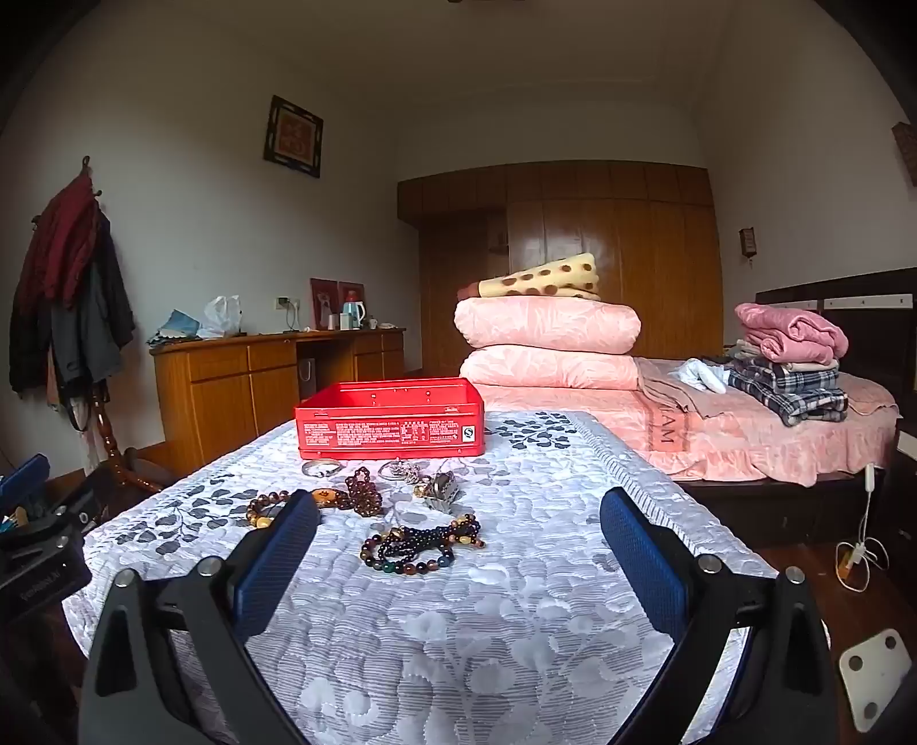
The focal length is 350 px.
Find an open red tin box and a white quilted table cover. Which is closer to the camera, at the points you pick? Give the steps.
Open red tin box: pixel (391, 418), depth ≈ 42.2 cm
White quilted table cover: pixel (458, 630), depth ≈ 15.7 cm
Depths: 15.7 < 42.2
Answer: white quilted table cover
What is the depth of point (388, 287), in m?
3.817
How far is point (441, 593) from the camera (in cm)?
19.1
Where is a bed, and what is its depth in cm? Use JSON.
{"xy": [744, 424], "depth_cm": 76.6}
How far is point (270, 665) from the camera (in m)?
0.118
